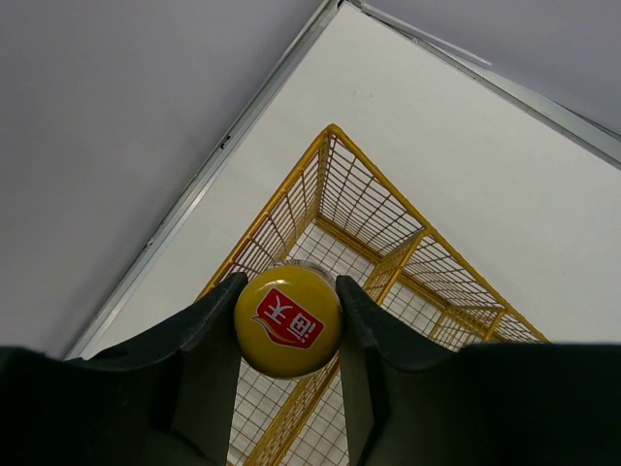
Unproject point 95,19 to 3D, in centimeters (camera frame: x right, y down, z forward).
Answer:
(-12.4, -12.8, 22.0)

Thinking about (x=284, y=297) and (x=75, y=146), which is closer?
(x=284, y=297)

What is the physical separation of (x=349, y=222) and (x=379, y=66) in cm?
19.5

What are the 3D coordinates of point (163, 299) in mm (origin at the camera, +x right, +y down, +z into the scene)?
(-151, 64, 399)

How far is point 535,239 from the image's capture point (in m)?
0.41

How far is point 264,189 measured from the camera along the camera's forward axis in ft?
1.37

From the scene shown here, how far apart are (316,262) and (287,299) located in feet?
0.97

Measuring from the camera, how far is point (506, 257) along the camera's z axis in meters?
0.40

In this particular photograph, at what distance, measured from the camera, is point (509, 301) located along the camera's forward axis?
0.40 meters

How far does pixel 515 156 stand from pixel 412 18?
0.20 meters

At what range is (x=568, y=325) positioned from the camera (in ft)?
1.28

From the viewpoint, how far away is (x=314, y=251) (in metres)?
0.40

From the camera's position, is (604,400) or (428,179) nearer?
(604,400)

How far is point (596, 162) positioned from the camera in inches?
16.51

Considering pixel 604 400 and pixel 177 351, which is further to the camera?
pixel 177 351

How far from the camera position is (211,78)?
362 millimetres

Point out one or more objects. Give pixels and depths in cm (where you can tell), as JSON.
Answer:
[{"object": "yellow-capped sauce bottle", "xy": [287, 320], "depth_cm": 10.5}, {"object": "rack", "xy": [389, 224]}]

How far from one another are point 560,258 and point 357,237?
0.22 m
